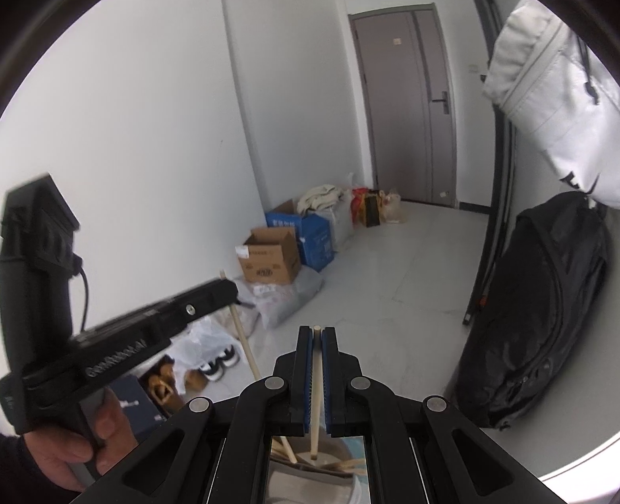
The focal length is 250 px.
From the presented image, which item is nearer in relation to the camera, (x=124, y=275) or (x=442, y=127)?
(x=124, y=275)

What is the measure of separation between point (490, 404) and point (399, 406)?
0.40m

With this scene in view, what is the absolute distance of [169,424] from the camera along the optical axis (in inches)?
2.00

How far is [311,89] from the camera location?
1.49 meters

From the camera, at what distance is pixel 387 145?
2126mm

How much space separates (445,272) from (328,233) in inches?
28.14

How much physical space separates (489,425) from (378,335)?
2.332 ft

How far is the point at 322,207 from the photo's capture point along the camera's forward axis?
139.3cm

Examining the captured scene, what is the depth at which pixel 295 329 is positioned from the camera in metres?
1.07

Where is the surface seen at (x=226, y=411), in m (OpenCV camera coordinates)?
(-0.028, 0.051, 0.064)

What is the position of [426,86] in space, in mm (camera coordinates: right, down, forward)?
(978, -1458, 1583)

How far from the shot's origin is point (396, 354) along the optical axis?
33.82 inches

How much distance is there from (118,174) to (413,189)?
91.11 inches

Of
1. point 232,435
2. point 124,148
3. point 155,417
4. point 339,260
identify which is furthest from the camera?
point 339,260

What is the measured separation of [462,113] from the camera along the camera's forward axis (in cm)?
151.8

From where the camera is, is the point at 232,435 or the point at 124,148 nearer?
the point at 232,435

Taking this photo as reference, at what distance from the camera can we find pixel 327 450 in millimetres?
179

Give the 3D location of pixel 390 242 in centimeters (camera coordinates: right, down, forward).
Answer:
(54.7, -7.2, 160.5)

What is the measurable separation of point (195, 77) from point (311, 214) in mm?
997

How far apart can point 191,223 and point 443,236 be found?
5.242ft

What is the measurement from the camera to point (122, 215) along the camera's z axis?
738mm

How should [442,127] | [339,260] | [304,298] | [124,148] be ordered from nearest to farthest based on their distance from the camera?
[124,148]
[304,298]
[339,260]
[442,127]
